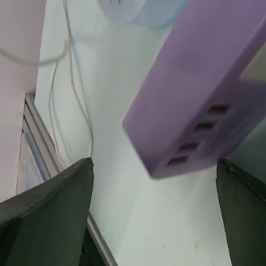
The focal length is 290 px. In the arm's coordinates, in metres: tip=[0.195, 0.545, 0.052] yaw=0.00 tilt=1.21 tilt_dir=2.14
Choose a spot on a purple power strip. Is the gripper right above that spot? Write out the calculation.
Purple power strip: at (241, 51)
Going straight down, the gripper lands at: (196, 158)
Error right in the image ≈ 0.069 m
Error up in the image ≈ 0.038 m
Image right, in the arm's axes = (cos(yaw), sin(yaw)) = (cos(0.00), sin(0.00)) = (1.000, 0.000)
Image up, in the arm's axes = (-sin(yaw), cos(yaw)) = (0.000, 1.000)
Move = error right × image right + error up × image up = 0.069 × (1.000, 0.000) + 0.038 × (0.000, 1.000) = (0.069, 0.038) m
Target = tip + move = (0.195, 0.545) + (0.069, 0.038) = (0.264, 0.583) m
Distance to move = √(0.069² + 0.038²) = 0.079 m
Lined up (within 0.02 m)? 0.079 ≥ 0.02, so no
